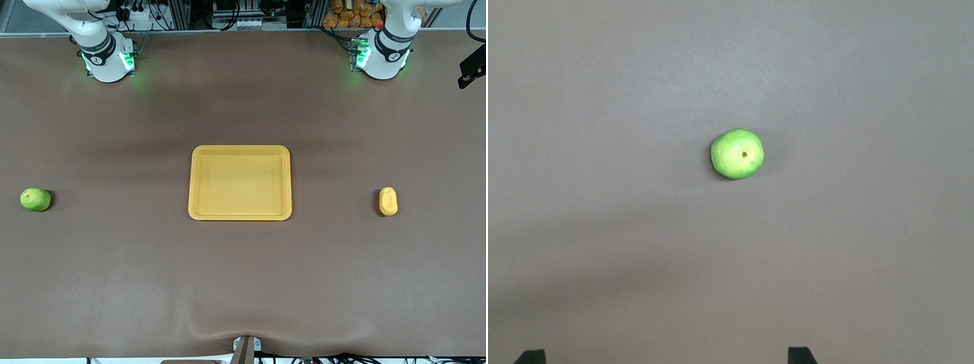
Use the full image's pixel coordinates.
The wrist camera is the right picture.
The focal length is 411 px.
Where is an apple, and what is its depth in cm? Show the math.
Pixel: (737, 155)
Opposite edges: (712, 166), (761, 142)
Span in pixels = √((761 - 712)² + (166 - 142)²) = 55 px
Actual span ≈ 8.0 cm
Distance from the camera = focal length × actual span / span in pixels = 411 × 8.0 / 55 = 59.8 cm
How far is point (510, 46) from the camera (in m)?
0.613
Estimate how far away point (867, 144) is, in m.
0.672
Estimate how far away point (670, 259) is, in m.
0.686
